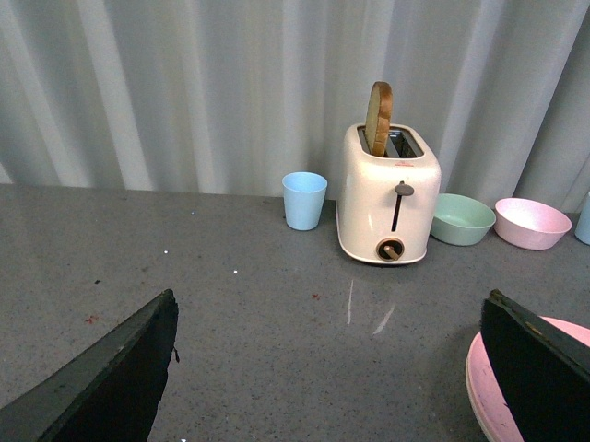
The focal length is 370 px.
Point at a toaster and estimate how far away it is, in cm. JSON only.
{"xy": [385, 204], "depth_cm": 50.6}
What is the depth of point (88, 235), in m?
0.63
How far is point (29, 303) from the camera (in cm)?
48.2
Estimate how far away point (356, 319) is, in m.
0.47
